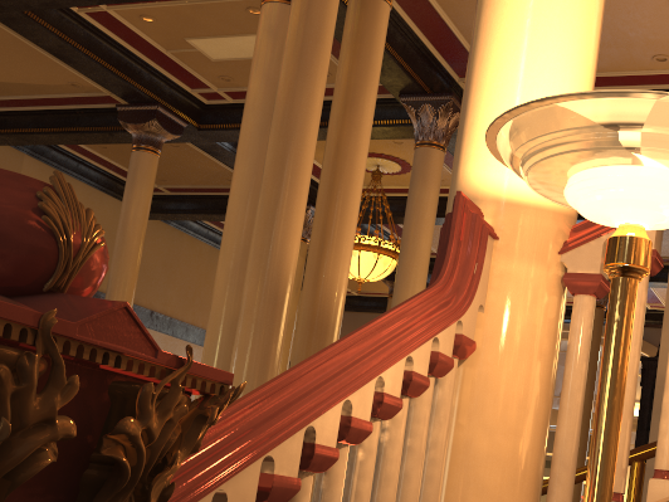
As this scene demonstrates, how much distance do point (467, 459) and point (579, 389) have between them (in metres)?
0.34

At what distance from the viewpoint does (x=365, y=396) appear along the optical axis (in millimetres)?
2146

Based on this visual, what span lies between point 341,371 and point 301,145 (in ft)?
19.8

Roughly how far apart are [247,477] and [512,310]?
1139 millimetres

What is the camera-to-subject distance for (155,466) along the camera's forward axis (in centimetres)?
129

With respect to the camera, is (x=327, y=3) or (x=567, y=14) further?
(x=327, y=3)

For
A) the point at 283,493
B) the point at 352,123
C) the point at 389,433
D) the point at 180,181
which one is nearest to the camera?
the point at 283,493

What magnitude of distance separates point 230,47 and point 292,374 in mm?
11208

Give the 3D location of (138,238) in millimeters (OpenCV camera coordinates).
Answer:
(-2439, -132, 14062)

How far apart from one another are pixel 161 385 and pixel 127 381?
39mm

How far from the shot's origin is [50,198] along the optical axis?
1.22 meters

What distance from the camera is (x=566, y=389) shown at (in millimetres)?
2717

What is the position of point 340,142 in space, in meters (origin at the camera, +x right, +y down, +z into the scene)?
(0.04, -0.84, 8.82)

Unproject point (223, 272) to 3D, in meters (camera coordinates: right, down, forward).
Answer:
(-0.89, 0.19, 8.99)

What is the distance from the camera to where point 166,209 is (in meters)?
19.7

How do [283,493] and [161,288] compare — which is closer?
[283,493]

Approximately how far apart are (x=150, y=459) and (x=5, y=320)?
292 mm

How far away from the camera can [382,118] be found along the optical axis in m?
13.7

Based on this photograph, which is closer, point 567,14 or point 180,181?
point 567,14

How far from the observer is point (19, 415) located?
42.1 inches

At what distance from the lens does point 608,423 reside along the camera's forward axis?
1882mm

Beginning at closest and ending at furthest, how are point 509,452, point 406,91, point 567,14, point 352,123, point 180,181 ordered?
point 509,452 < point 567,14 < point 352,123 < point 406,91 < point 180,181

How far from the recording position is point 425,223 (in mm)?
12212
